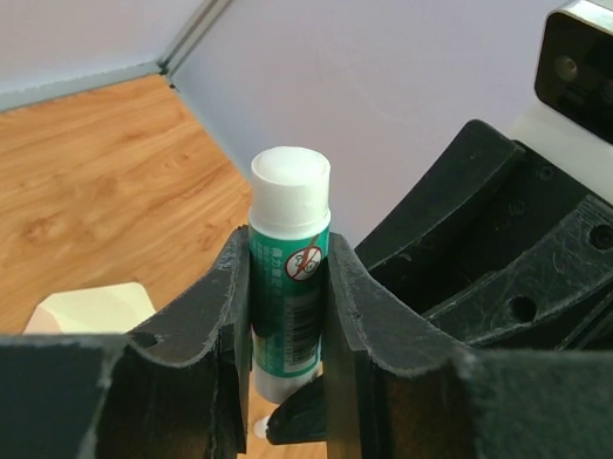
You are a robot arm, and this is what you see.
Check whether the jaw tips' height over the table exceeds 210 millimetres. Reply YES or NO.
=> YES
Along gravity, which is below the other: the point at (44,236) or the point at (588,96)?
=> the point at (44,236)
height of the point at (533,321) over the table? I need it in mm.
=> approx. 456 millimetres
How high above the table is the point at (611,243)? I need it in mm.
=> approx. 483 millimetres
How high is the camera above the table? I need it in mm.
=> approx. 511 millimetres
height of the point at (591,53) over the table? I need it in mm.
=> approx. 510 millimetres
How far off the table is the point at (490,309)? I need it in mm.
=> approx. 448 millimetres
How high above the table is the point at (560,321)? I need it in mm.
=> approx. 461 millimetres
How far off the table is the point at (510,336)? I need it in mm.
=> approx. 449 millimetres
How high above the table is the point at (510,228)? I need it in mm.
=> approx. 457 millimetres
